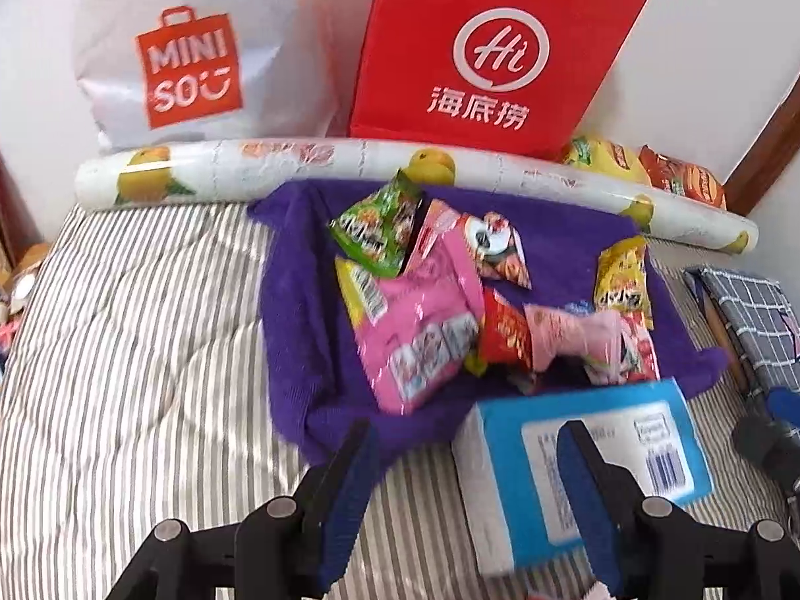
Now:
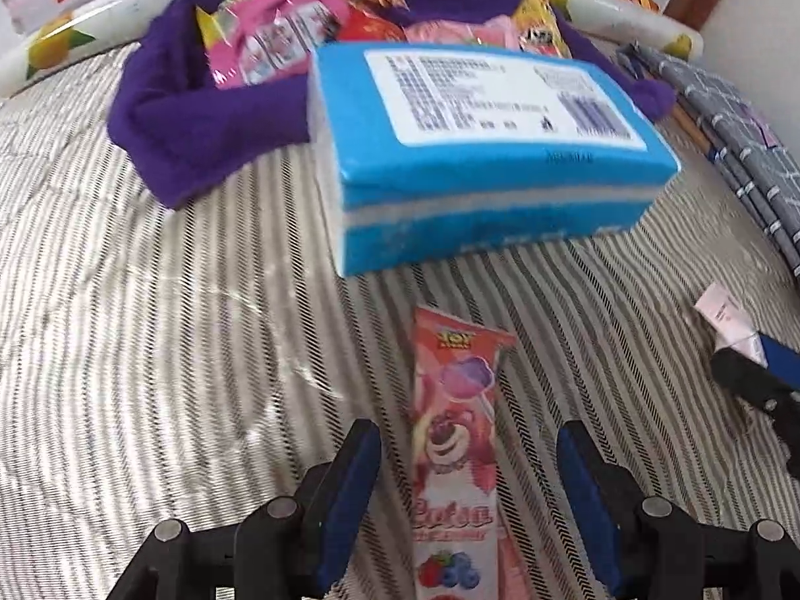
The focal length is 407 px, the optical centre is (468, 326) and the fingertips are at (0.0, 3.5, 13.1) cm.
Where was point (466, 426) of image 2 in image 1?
out of view
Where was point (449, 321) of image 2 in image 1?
out of view
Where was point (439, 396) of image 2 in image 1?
out of view
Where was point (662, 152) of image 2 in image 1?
[704, 483]
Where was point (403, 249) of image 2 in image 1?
[522, 558]
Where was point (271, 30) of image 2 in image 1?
[423, 338]
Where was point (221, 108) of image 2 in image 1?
[390, 435]
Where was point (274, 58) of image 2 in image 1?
[425, 368]
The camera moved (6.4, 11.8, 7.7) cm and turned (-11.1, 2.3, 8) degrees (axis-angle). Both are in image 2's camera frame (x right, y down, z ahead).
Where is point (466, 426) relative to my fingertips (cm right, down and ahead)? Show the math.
Same point in image 1: out of view, so can't triangulate
Estimated depth ≈ 11.2 cm
Right of the camera = (x - centre x) · depth / focal length = (466 - 468) · 11.2 / 407 = -0.1 cm
Down from the camera = (y - centre y) · depth / focal length = (426 - 326) · 11.2 / 407 = 2.8 cm
From the fingertips = (right, down, depth) - fingertips = (-0.1, 2.8, 11.2) - (0.0, 3.5, 13.1) = (-0.1, -0.7, -1.9) cm
Between the fingers? maybe
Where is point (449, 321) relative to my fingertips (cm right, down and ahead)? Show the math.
Same point in image 1: out of view, so can't triangulate
Estimated depth ≈ 14.7 cm
Right of the camera = (x - centre x) · depth / focal length = (449 - 468) · 14.7 / 407 = -0.7 cm
Down from the camera = (y - centre y) · depth / focal length = (321 - 326) · 14.7 / 407 = -0.2 cm
From the fingertips = (right, down, depth) - fingertips = (-0.7, -0.2, 14.7) - (0.0, 3.5, 13.1) = (-0.7, -3.7, 1.6) cm
Between the fingers? no
